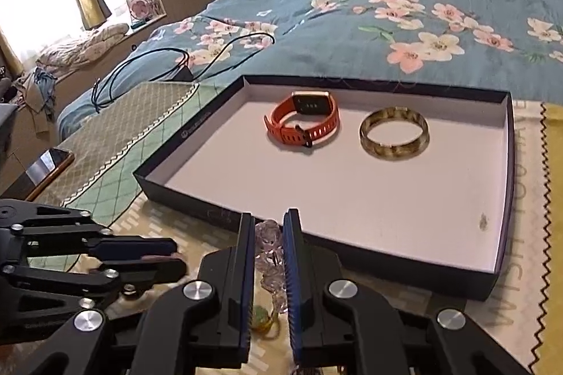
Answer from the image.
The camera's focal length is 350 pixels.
The distance from the camera to the phone seen at (52, 163) comes out to 425 millimeters.
The orange watch seen at (307, 103) appears at a camera distance of 354 millimeters.
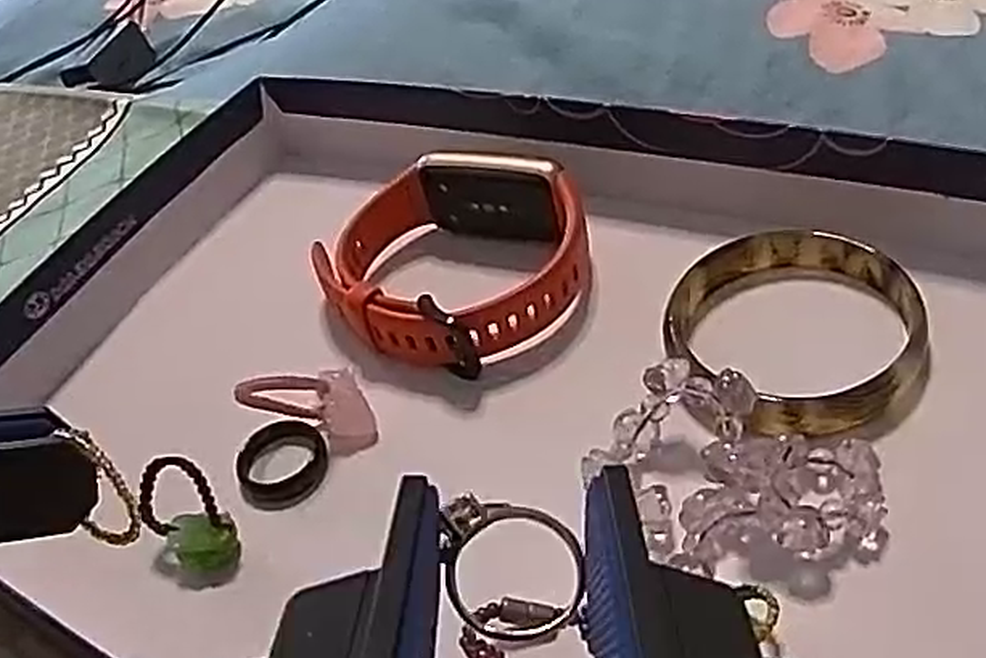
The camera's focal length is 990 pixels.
The distance from the camera to the orange watch seen at (460, 192) comes out to 270 millimeters.
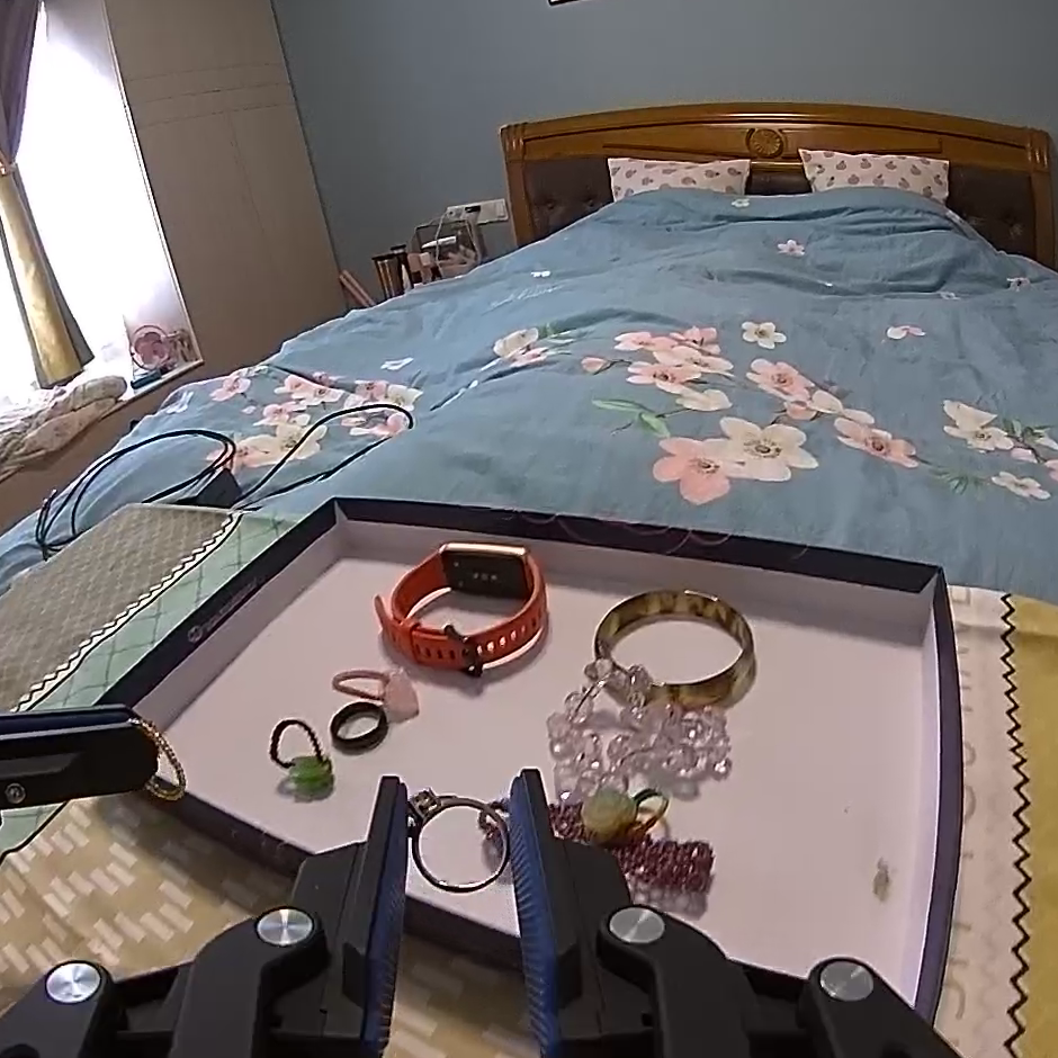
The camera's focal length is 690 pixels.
The distance from the camera to the orange watch seen at (503, 573) comes out to 299 millimeters.
